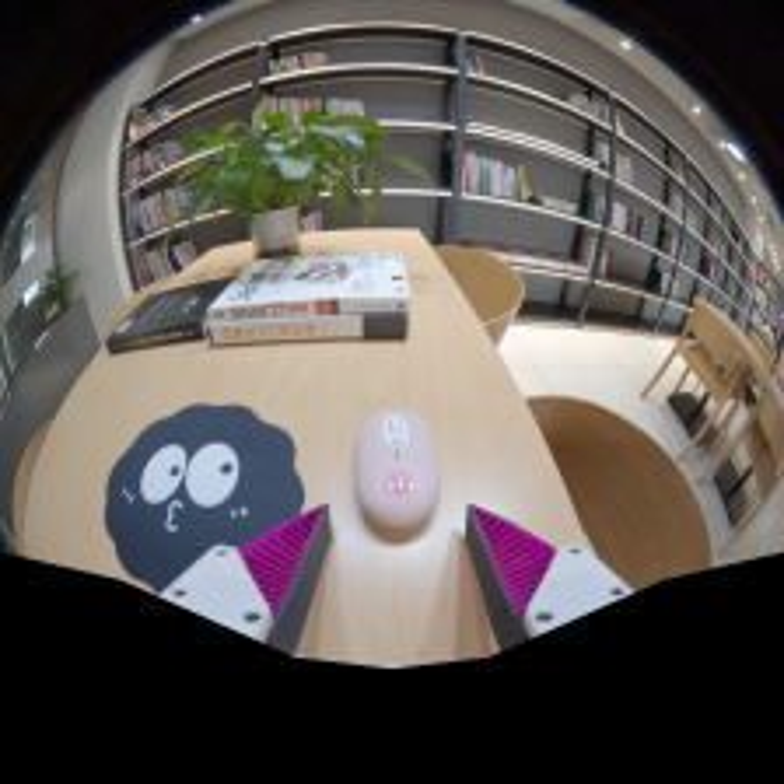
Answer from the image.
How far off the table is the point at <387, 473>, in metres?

0.04

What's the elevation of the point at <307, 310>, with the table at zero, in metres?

0.04

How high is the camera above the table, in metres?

0.20

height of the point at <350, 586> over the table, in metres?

0.00

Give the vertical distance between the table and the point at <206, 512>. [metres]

0.00

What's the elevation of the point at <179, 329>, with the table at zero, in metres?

0.02

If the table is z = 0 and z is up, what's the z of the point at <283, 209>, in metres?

0.14

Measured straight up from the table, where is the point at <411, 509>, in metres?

0.03

